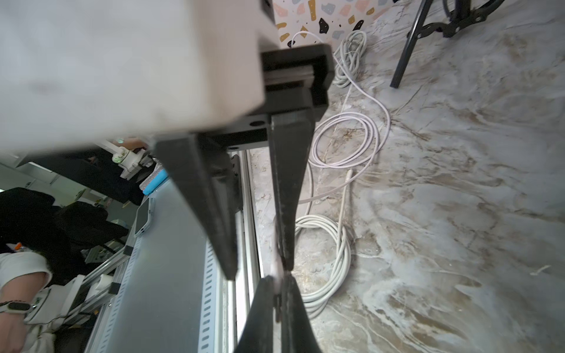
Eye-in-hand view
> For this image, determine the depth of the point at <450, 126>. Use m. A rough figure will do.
0.30 m.
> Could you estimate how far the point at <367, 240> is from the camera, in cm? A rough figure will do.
28 cm.
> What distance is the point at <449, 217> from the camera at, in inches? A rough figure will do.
9 in.
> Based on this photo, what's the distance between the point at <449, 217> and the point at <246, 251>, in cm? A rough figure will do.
33 cm.
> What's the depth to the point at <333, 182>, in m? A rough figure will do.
0.36 m.
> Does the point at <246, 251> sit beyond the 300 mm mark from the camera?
Yes.
